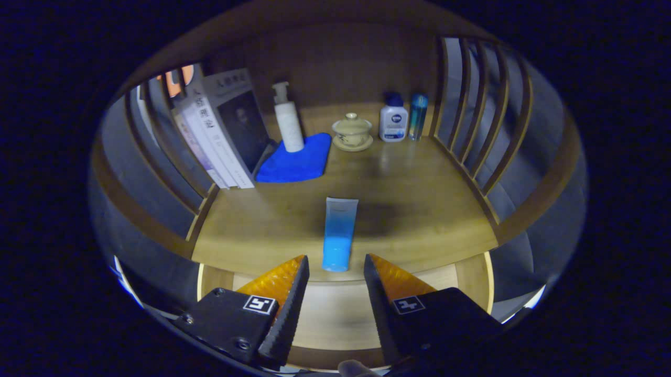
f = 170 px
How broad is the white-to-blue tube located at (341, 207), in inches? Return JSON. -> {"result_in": 1.4}
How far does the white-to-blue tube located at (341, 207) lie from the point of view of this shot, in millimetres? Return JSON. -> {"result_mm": 242}
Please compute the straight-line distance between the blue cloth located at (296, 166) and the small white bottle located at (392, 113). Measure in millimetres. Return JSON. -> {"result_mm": 232}
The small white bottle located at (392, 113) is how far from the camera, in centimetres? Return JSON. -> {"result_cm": 30.4}
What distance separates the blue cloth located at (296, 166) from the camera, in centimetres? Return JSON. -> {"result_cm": 30.4}
